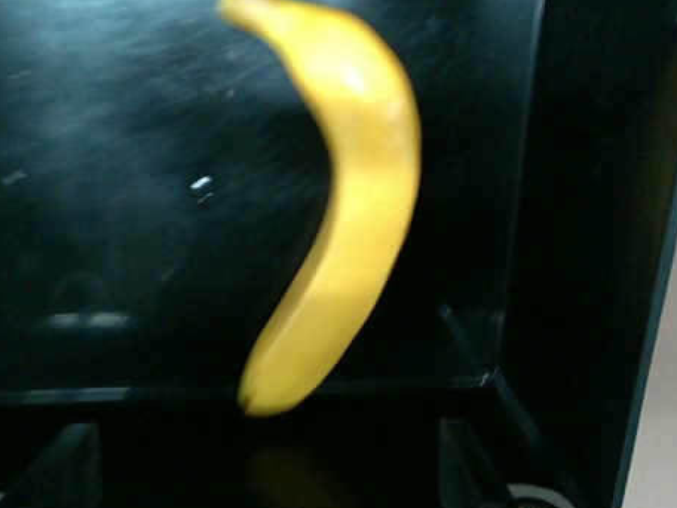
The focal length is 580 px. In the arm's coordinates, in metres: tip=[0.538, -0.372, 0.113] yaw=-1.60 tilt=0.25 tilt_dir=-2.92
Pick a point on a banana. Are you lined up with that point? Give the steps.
Banana: pixel (349, 195)
Going straight down, the gripper lands at: (271, 265)
Gap right in the image ≈ 0.033 m
Gap up in the image ≈ 0.045 m
Image right, in the arm's axes = (cos(yaw), sin(yaw)) = (cos(-1.60), sin(-1.60)) = (-0.029, -1.000)
Image up, in the arm's axes = (-sin(yaw), cos(yaw)) = (1.000, -0.029)
Move = gap right * image right + gap up * image up = 0.033 * (-0.029, -1.000) + 0.045 * (1.000, -0.029) = (0.044, -0.034) m
Target = tip + move = (0.538, -0.372) + (0.044, -0.034) = (0.582, -0.406) m
Length of the move = sqrt(0.044^2 + (-0.034)^2) = 0.056 m
Lined up (within 0.02 m)? 0.056 >= 0.02, so no
